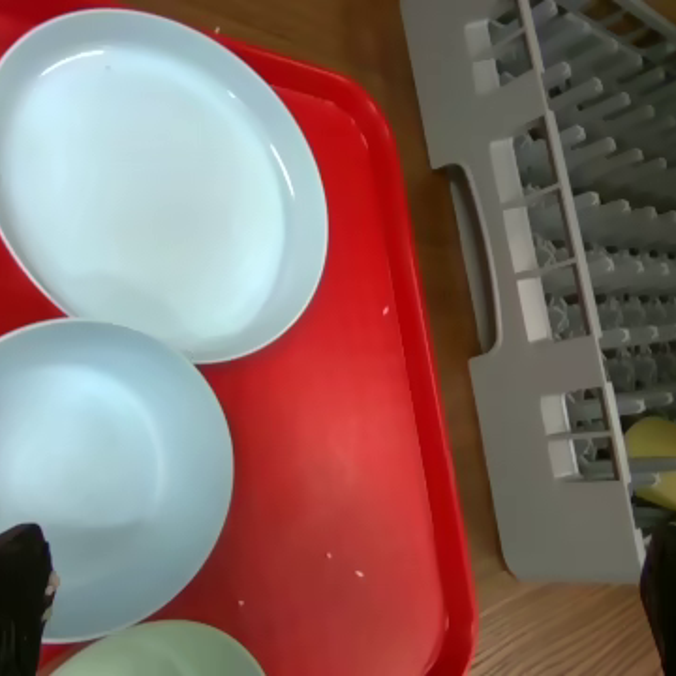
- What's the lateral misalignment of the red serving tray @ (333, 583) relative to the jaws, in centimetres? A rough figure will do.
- Close to 1 centimetre left.
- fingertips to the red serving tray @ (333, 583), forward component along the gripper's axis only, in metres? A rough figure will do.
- 0.18 metres more.
